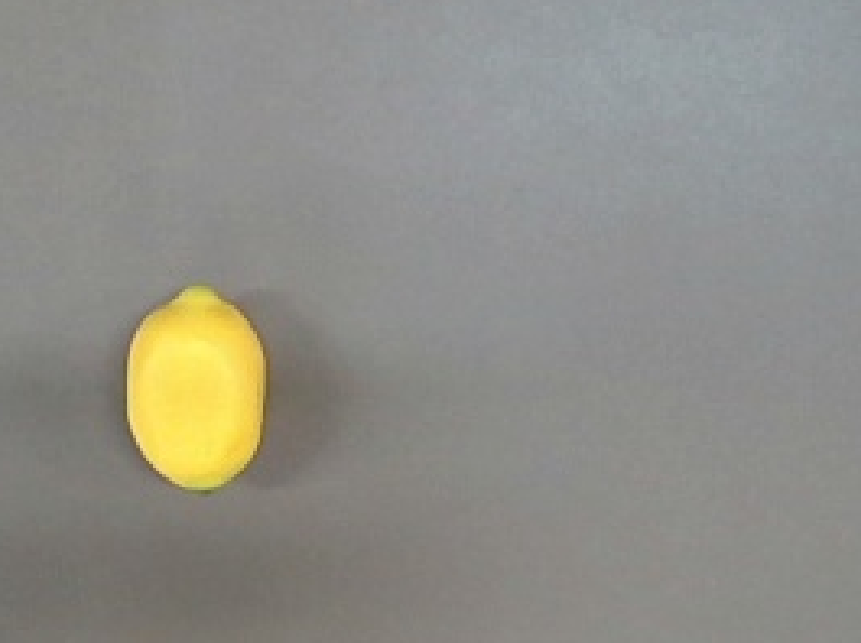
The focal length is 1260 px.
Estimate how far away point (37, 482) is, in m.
0.607
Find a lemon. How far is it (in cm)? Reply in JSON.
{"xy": [199, 384], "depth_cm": 54.0}
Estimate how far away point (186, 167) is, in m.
0.583
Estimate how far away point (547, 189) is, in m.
0.580
